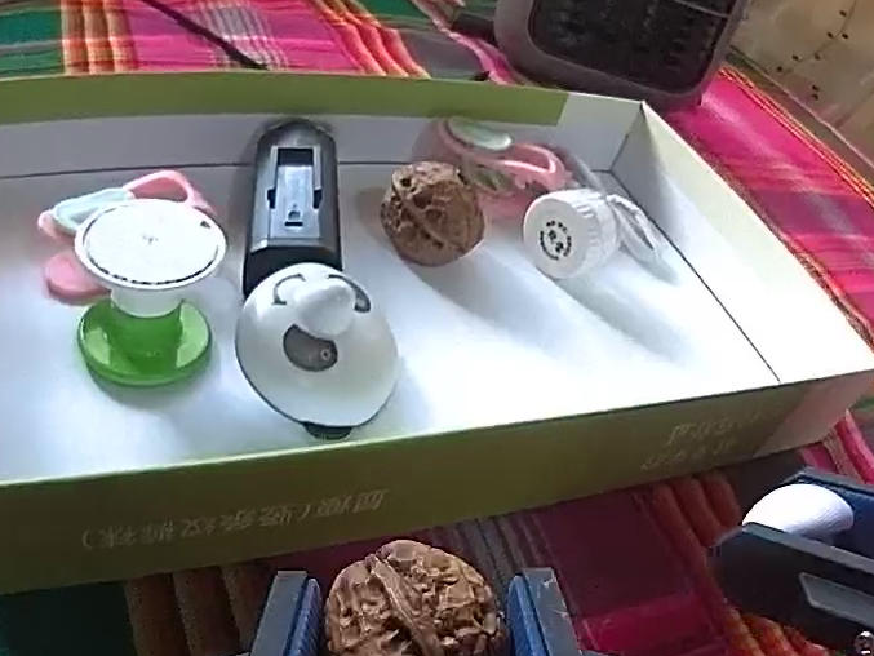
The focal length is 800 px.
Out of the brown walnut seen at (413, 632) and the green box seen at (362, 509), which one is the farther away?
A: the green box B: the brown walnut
A
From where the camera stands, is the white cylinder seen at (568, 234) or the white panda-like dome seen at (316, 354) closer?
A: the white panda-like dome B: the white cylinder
A
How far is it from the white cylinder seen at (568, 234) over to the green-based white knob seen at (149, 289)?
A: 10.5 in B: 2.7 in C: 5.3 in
C
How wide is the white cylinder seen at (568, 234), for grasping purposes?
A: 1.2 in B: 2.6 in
A
